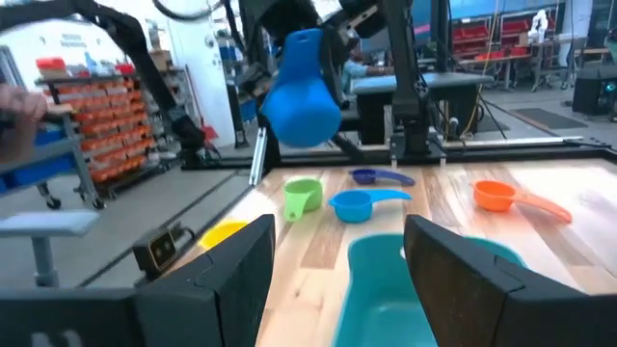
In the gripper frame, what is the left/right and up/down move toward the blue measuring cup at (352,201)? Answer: Right by 5.6 centimetres / down by 17.5 centimetres
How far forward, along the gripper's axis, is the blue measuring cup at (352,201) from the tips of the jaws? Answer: About 38.6 centimetres
